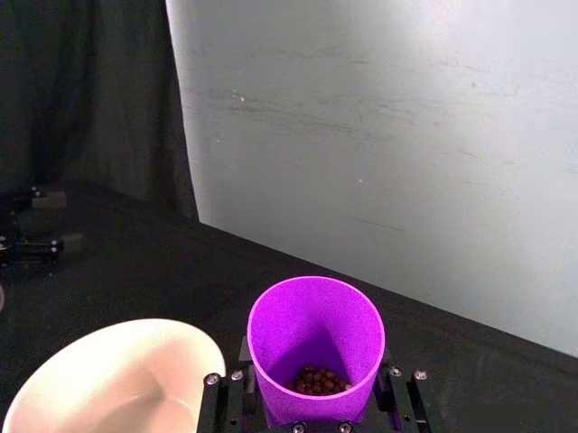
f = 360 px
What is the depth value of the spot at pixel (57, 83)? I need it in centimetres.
approximately 76.8 centimetres
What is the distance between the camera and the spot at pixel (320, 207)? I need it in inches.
approximately 33.2 inches
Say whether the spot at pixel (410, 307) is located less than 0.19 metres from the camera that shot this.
nope
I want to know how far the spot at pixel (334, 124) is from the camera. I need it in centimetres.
approximately 75.2 centimetres
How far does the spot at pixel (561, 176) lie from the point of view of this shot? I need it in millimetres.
approximately 570 millimetres
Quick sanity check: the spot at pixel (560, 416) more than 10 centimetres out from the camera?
yep
